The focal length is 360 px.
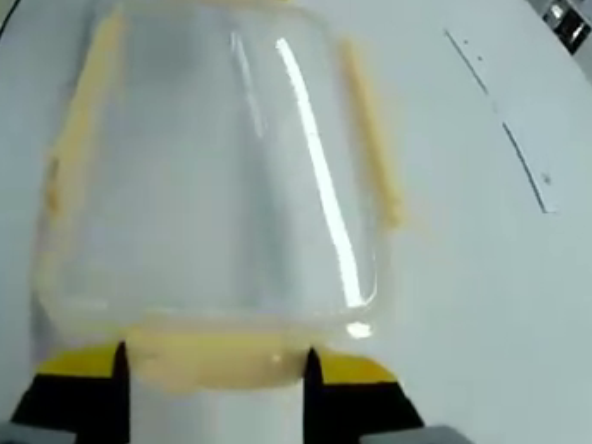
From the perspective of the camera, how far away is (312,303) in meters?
0.19

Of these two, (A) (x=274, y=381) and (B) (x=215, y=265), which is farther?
(B) (x=215, y=265)

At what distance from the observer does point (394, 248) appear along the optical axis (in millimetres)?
260

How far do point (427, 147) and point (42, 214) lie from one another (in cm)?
31.8

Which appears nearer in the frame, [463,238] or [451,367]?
[451,367]

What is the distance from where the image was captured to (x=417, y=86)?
1.166 feet

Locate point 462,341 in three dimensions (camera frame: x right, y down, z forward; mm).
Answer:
(130, 91, 247)

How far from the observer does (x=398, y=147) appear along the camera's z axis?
0.30 metres

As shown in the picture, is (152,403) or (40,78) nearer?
(152,403)

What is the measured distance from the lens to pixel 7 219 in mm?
178

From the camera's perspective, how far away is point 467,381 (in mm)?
235

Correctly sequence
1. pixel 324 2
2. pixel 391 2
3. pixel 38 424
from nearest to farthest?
1. pixel 38 424
2. pixel 324 2
3. pixel 391 2

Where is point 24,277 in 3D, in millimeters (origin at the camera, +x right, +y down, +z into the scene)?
(-158, 38, 170)

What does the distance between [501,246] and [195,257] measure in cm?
27.2

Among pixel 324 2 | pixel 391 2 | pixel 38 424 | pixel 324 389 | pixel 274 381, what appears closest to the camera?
pixel 38 424

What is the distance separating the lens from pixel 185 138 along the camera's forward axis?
0.21 meters

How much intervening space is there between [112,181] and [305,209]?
0.11m

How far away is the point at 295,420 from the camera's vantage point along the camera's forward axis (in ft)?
0.63

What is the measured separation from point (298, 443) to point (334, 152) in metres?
0.18

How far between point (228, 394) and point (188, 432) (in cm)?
3.2

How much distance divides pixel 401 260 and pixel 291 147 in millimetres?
115

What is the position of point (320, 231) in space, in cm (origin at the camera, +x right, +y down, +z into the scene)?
(1.5, 0.6, 21.0)

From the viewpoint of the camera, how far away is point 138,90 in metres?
0.21
